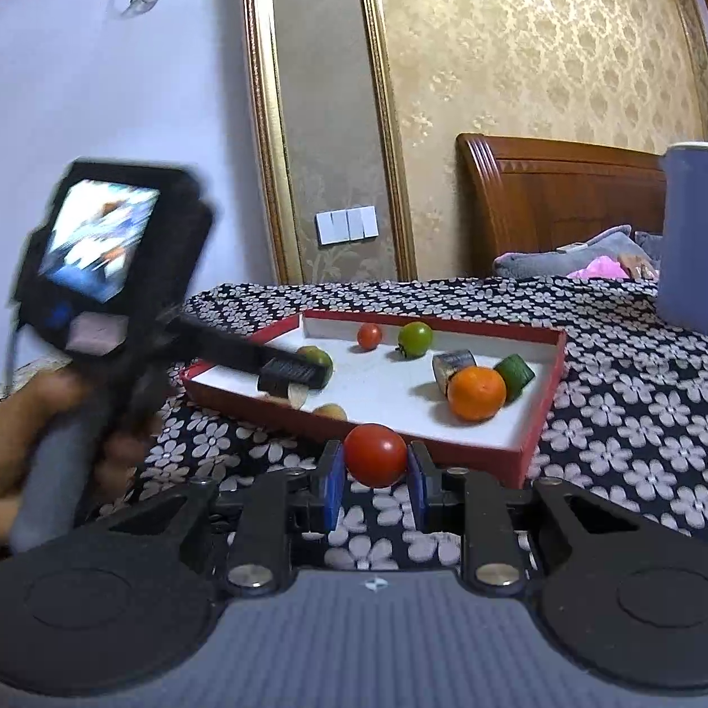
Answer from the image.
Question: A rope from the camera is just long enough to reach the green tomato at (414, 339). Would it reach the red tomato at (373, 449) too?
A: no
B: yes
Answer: B

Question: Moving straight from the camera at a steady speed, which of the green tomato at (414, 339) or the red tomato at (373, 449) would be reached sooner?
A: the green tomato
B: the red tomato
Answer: B

